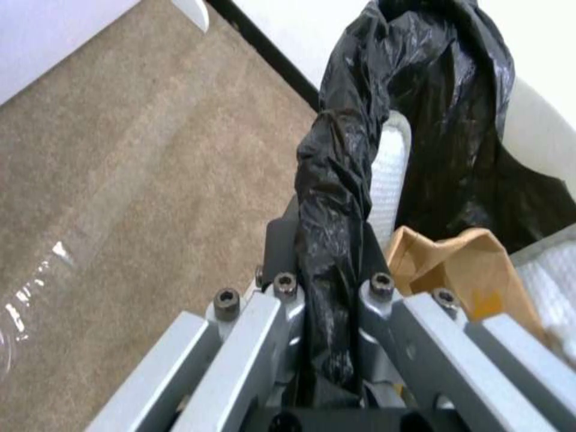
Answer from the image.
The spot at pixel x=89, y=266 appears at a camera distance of 45.4 cm.
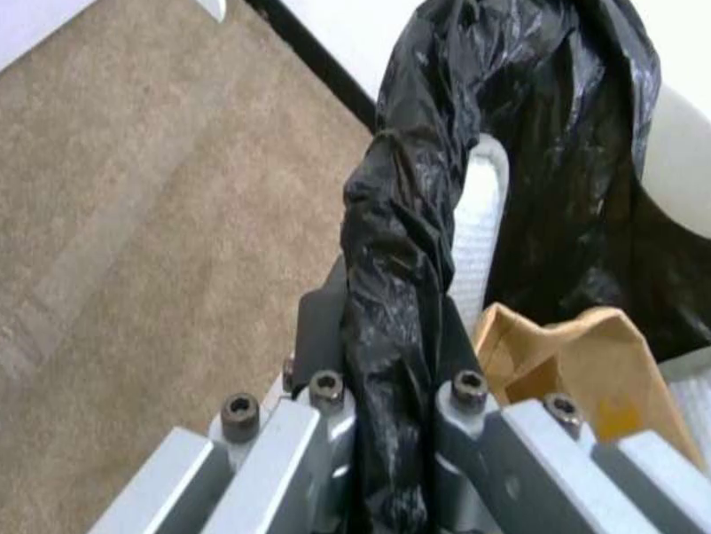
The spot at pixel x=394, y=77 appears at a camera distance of 13.4 cm.
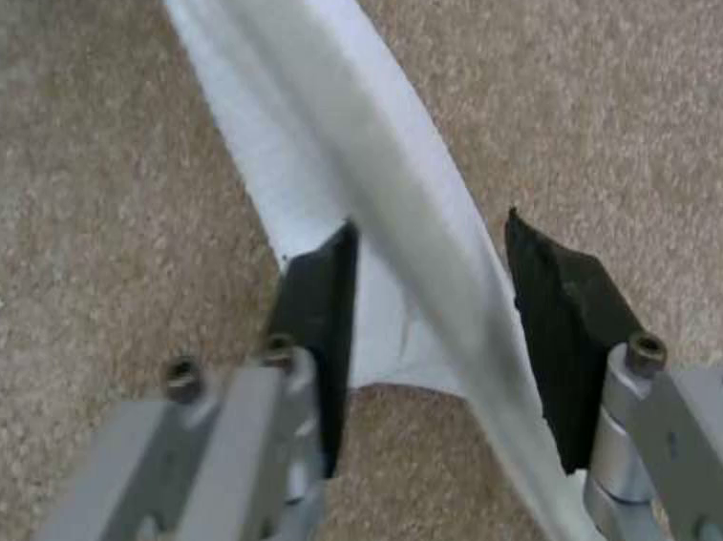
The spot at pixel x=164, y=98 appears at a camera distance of 16.8 cm.
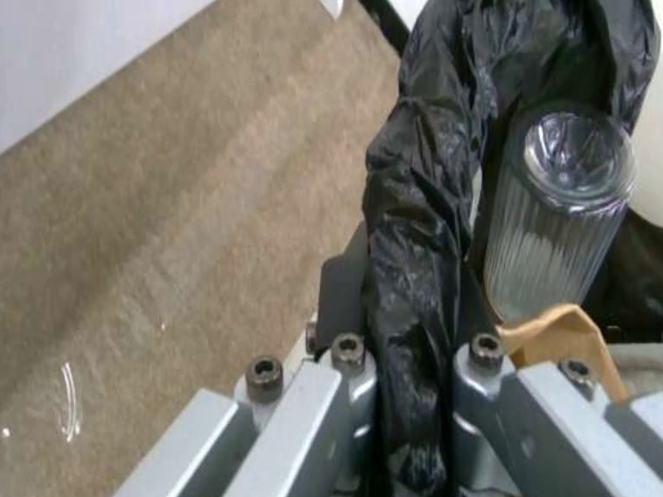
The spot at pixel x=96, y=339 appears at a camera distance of 45.5 cm.
